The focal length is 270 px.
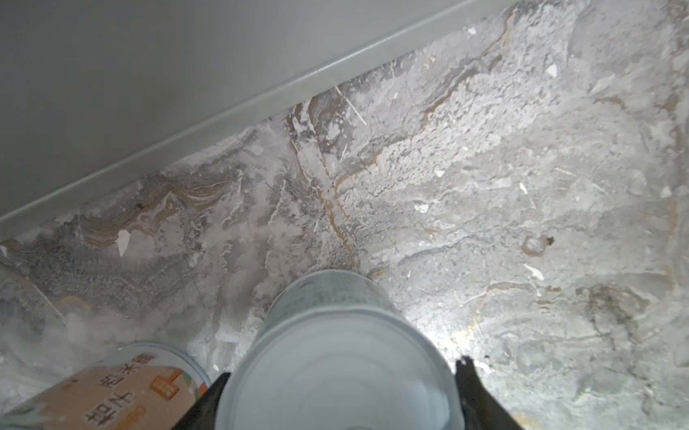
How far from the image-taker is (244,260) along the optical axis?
14.2 centimetres

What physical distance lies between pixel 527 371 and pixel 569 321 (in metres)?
0.03

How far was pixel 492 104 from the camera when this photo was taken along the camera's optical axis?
0.14 meters

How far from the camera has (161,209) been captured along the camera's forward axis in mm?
141

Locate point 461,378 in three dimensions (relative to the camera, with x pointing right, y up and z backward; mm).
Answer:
(37, -49, -85)

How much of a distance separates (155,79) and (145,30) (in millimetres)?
22

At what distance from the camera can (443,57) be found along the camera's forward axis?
0.14 meters

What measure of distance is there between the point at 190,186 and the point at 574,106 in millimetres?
203

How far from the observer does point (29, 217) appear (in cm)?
13.7

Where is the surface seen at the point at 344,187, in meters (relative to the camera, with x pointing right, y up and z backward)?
(0.000, 0.013, -0.143)

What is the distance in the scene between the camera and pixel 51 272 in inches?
5.50

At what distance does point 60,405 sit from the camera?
0.293 ft

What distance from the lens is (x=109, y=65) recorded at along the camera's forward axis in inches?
5.47

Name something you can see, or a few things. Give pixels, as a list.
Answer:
- short pale pull-tab can [340, 403]

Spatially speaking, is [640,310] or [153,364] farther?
[640,310]

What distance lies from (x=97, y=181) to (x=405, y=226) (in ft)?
0.52

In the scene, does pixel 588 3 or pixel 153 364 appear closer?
pixel 153 364
